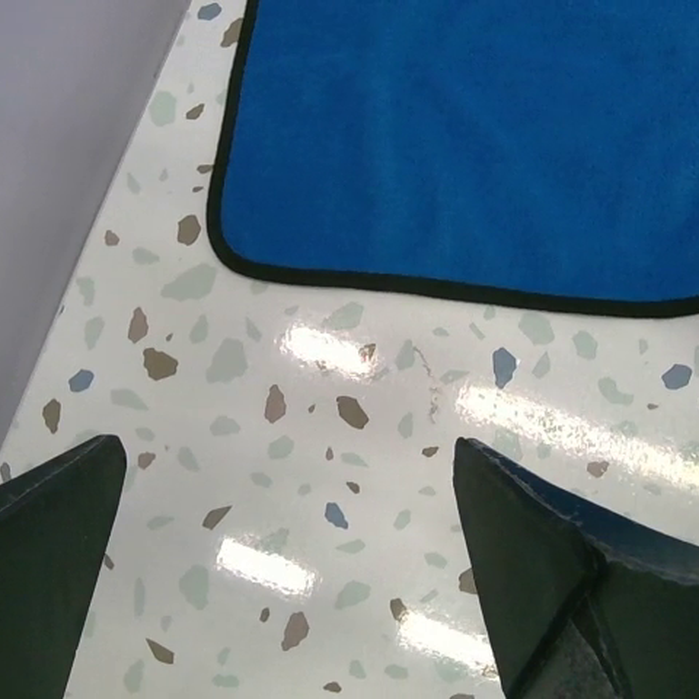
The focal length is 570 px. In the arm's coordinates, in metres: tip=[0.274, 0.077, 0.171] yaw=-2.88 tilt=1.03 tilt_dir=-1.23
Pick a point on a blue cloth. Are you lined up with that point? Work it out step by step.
Blue cloth: at (498, 144)
Going straight down, the gripper lands at: (340, 452)
Gap right in the picture ≈ 0.093 m
Gap up in the picture ≈ 0.172 m
Picture right, in the arm's axes = (cos(yaw), sin(yaw)) = (cos(-2.88), sin(-2.88)) = (-0.966, -0.259)
Picture up, in the arm's axes = (-sin(yaw), cos(yaw)) = (0.259, -0.966)
Move = gap right × picture right + gap up × picture up = 0.093 × (-0.966, -0.259) + 0.172 × (0.259, -0.966) = (-0.045, -0.190) m
Goal = tip + move = (0.274, 0.077) + (-0.045, -0.190) = (0.229, -0.113) m
Distance to move = √((-0.045)² + (-0.190)²) = 0.195 m
Lined up (within 0.02 m)? 0.195 ≥ 0.02, so no
